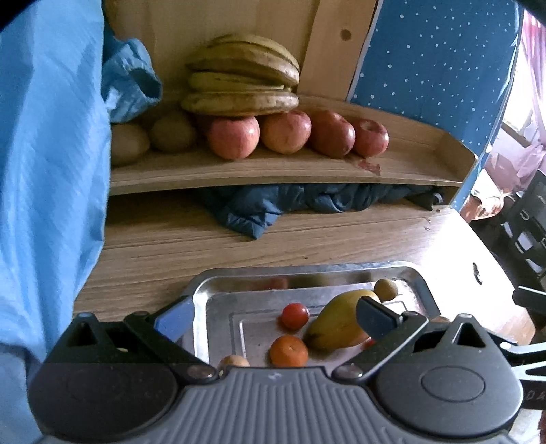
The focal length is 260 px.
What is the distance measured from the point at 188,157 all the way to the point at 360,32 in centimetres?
31.5

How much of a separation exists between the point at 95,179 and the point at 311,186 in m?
0.260

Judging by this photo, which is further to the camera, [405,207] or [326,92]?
[405,207]

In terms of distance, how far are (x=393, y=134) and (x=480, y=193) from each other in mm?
1309

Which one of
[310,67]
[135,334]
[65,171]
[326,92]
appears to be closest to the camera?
[135,334]

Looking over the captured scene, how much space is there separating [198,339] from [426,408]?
195mm

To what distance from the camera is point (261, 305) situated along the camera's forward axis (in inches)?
9.69

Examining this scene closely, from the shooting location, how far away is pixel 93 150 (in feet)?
0.564

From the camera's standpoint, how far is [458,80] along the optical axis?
1.136ft

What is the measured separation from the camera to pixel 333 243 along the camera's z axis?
33.1cm

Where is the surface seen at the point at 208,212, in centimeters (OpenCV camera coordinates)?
(-8.8, -2.8, 32.0)

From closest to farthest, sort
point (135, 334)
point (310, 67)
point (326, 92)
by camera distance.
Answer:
point (135, 334) → point (310, 67) → point (326, 92)

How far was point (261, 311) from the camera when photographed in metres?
0.242

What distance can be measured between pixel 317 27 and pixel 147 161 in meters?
0.292

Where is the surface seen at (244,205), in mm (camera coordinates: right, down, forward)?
(-38, -34, 300)

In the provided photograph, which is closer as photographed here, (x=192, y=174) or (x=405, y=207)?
(x=192, y=174)

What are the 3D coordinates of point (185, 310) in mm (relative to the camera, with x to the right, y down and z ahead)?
(-45, 37, 116)

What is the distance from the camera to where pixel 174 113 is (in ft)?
0.852

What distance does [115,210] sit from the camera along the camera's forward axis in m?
0.287

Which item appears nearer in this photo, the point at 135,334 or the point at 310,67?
the point at 135,334

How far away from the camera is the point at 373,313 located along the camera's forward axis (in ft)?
0.360

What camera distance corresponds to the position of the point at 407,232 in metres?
0.379

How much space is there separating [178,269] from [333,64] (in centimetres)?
35.3
